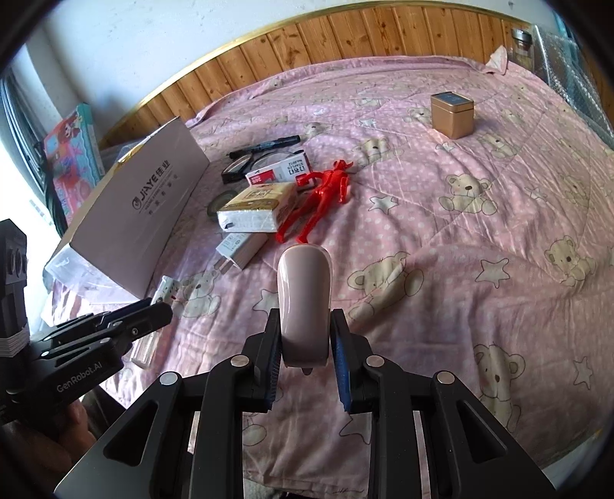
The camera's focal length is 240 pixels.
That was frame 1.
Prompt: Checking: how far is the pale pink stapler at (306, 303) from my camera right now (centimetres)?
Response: about 9.5cm

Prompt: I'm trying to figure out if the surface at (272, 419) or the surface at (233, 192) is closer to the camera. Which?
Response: the surface at (272, 419)

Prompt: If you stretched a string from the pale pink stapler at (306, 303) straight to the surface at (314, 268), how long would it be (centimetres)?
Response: about 1.5cm

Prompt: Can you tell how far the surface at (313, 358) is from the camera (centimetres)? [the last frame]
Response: about 9.5cm

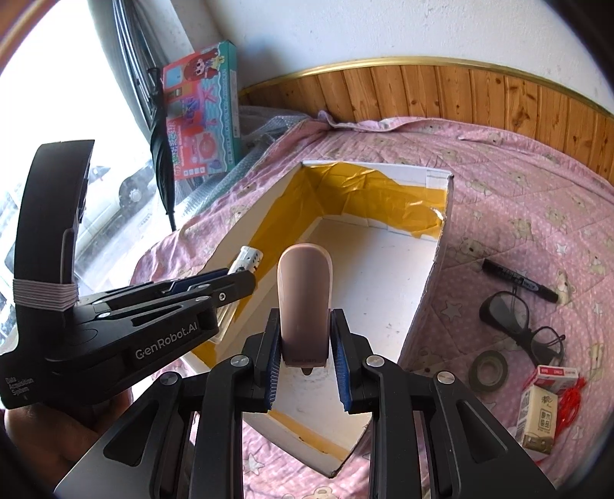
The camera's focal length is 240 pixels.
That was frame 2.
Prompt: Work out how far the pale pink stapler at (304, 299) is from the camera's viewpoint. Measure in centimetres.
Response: about 9.6cm

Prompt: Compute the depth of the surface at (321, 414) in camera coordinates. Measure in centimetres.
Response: about 21.0cm

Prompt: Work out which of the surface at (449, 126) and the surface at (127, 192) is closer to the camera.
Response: the surface at (449, 126)

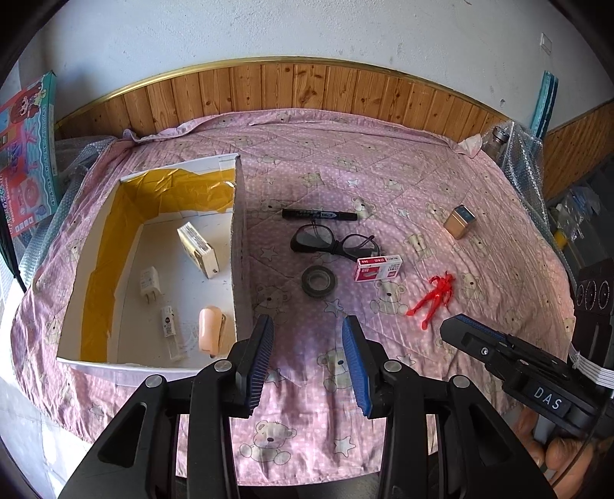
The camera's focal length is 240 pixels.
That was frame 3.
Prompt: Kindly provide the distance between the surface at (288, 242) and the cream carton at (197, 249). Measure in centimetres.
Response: about 14.6cm

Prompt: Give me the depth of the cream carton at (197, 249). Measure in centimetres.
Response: about 29.4cm

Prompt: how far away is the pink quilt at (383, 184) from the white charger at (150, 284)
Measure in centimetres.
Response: about 49.3cm

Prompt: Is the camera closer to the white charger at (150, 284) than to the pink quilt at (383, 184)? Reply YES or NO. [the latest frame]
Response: YES

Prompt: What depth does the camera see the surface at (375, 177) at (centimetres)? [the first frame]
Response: about 23.1cm

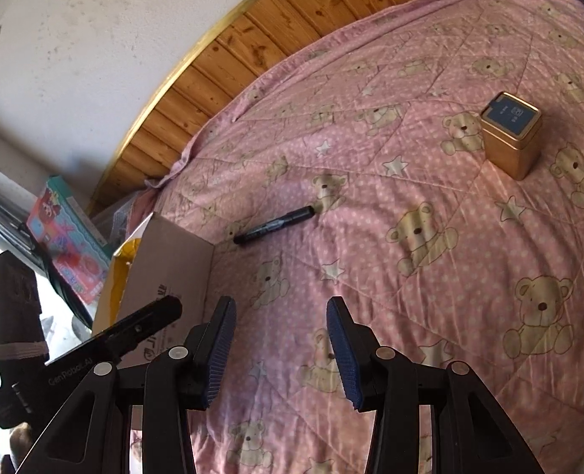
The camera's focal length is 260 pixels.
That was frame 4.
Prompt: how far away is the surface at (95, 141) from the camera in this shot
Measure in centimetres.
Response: about 66.8cm

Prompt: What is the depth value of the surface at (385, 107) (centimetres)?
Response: about 29.6cm

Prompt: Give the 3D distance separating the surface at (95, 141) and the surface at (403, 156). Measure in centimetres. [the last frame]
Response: about 93.2cm

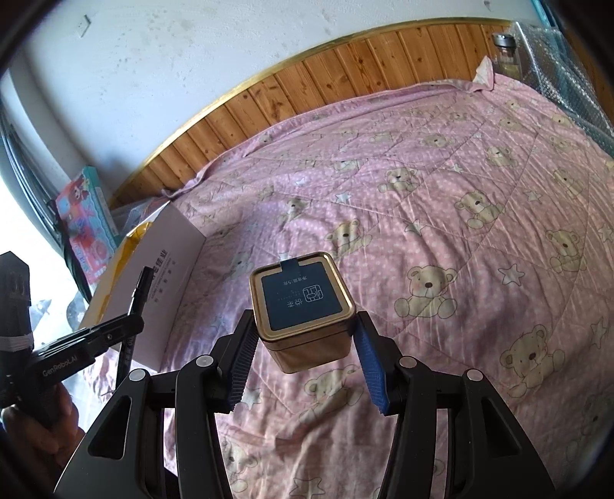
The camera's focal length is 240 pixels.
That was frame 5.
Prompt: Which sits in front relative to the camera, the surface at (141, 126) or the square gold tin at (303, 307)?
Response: the square gold tin at (303, 307)

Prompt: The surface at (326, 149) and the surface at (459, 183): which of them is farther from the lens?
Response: the surface at (326, 149)

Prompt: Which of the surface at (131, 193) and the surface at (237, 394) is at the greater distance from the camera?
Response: the surface at (131, 193)

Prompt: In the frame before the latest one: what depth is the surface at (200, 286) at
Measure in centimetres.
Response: about 36.4cm

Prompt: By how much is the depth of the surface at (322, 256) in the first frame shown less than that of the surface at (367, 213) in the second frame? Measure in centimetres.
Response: 25.3cm

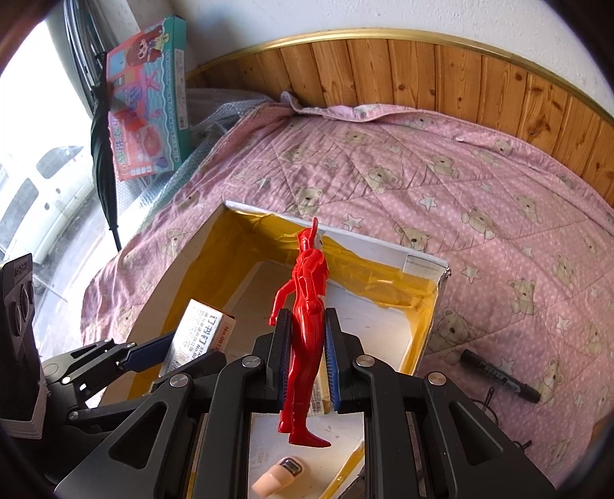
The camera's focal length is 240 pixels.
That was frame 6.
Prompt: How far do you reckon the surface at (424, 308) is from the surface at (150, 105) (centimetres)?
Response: about 74.6cm

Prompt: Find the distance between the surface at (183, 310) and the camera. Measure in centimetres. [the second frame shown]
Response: about 8.4cm

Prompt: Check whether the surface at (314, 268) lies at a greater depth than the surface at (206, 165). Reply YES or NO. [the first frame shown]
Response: NO

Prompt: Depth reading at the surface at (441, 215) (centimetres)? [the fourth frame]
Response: about 19.7cm

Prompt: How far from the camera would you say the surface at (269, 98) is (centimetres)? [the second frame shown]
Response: about 76.1cm

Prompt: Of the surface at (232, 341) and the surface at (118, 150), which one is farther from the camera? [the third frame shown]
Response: the surface at (118, 150)

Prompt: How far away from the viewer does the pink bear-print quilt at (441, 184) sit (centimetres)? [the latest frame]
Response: about 32.1cm

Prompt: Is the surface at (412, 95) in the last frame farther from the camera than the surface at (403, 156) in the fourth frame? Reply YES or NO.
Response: YES

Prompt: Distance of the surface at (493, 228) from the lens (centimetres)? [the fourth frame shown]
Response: about 15.9cm

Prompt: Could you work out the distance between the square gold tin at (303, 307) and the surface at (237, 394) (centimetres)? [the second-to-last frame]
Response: about 5.1cm

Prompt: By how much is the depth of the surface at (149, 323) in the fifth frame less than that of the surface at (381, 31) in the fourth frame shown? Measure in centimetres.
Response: 8.4cm

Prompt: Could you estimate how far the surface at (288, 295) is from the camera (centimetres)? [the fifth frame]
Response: about 11.6cm

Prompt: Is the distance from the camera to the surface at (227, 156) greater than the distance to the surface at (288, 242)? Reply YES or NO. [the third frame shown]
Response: NO

